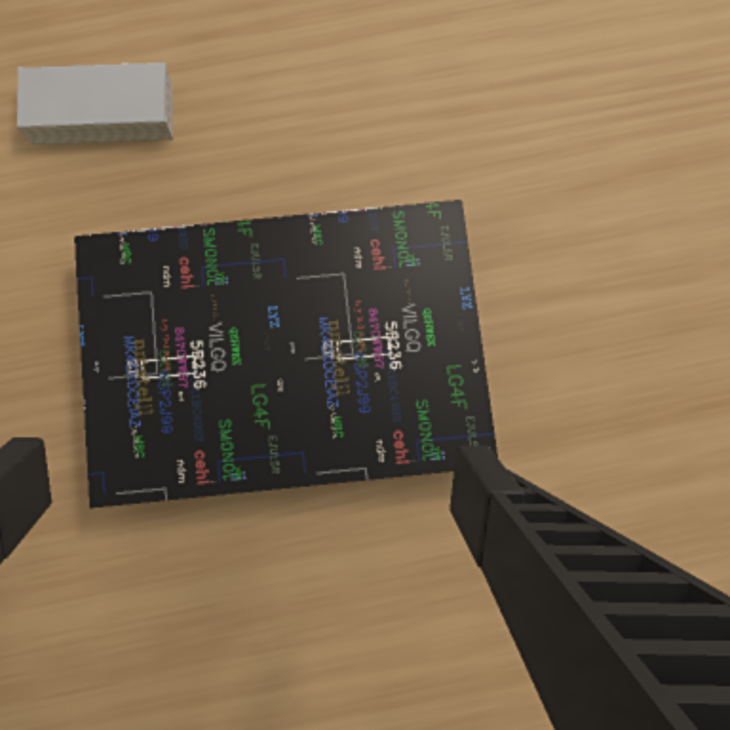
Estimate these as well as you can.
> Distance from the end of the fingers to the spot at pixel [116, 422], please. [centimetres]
I'd put it at 12 cm.
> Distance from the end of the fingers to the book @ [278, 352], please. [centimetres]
I'd put it at 11 cm.
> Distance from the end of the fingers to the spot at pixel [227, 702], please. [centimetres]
I'd put it at 17 cm.
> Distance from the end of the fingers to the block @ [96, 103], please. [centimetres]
I'd put it at 21 cm.
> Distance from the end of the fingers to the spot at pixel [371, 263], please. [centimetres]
I'd put it at 14 cm.
